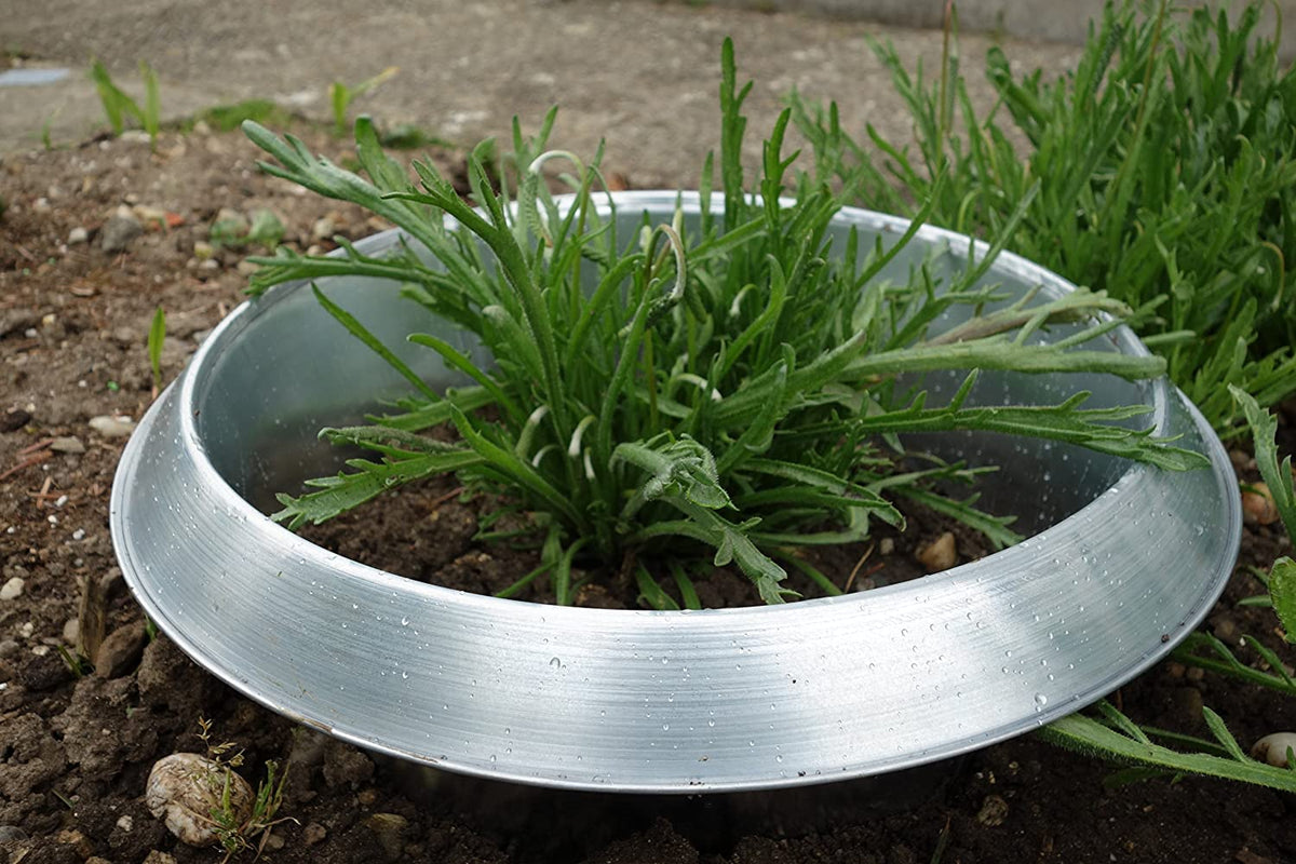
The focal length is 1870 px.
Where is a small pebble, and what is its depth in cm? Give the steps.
Position in the image: (194, 796)
Opposite edges: (147, 785), (251, 809)
Size in pixels = √((251 - 147)² + (809 - 785)²) = 107 px
Actual size ≈ 2.6 cm
Depth = focal length · actual size / size in pixels = 1870 · 2.6 / 107 = 45.4 cm
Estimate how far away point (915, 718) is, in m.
0.40
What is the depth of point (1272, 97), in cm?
62.5
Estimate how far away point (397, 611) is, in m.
0.41
